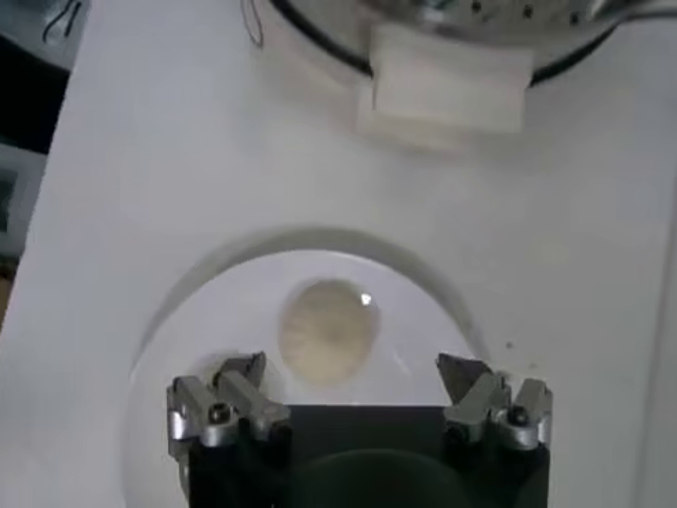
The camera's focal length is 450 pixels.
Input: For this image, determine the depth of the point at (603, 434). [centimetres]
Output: 42.3 centimetres
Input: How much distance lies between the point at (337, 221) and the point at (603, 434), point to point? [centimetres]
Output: 31.9 centimetres
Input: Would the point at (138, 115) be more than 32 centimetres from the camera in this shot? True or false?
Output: true
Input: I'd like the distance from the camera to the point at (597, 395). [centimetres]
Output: 42.5 centimetres
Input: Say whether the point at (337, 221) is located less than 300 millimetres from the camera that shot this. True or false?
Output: false
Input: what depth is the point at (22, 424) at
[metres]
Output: 0.366 metres
